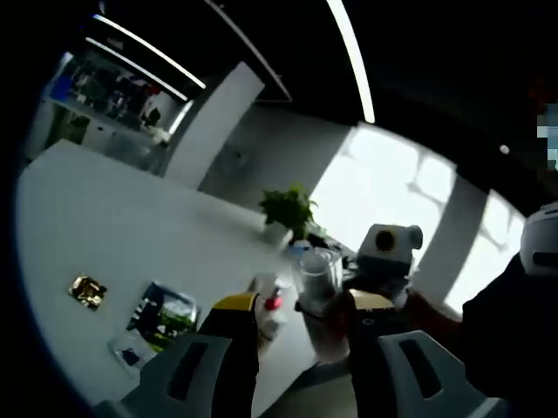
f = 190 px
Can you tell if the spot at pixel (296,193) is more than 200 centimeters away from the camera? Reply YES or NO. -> NO.
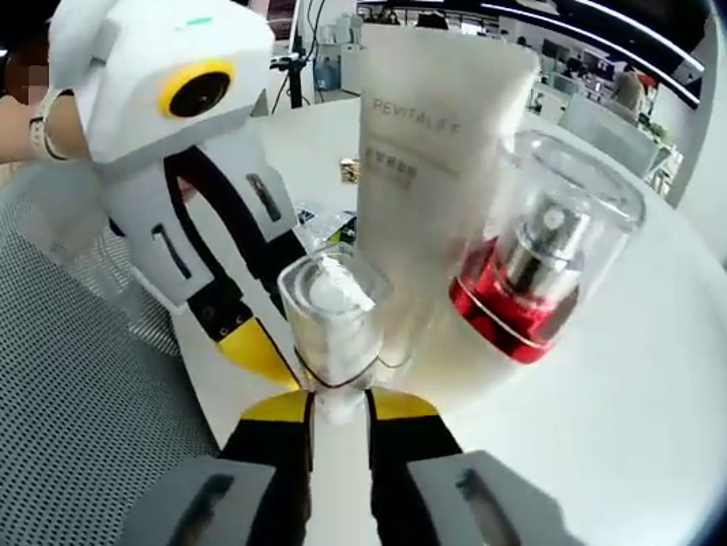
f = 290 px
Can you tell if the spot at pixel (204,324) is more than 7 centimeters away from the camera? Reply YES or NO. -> YES.
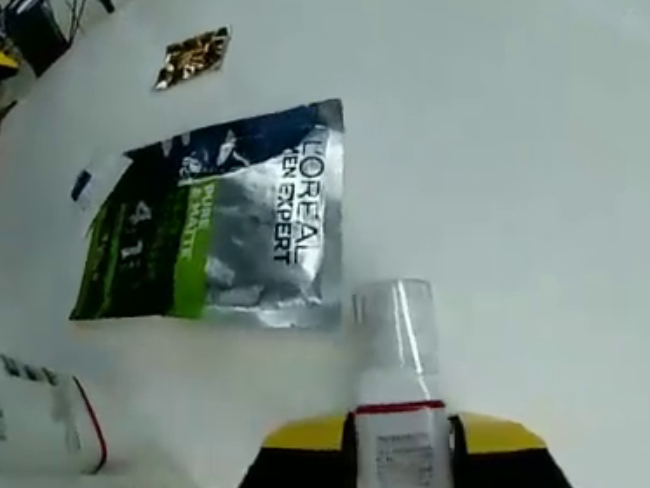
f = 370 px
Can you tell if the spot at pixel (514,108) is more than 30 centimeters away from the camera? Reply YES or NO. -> NO.
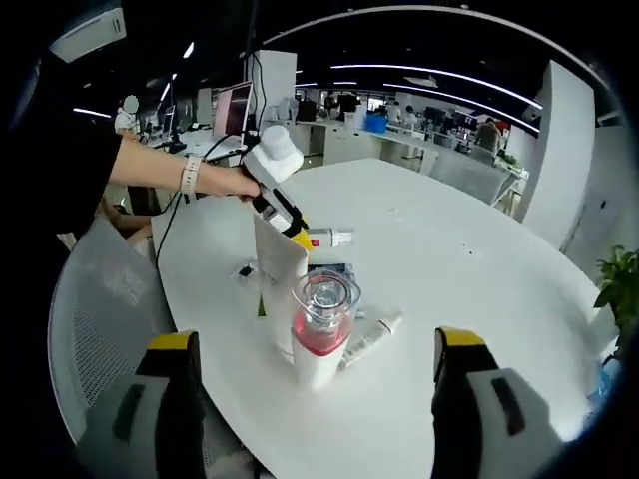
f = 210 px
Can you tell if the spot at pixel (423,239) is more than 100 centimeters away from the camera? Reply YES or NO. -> NO.
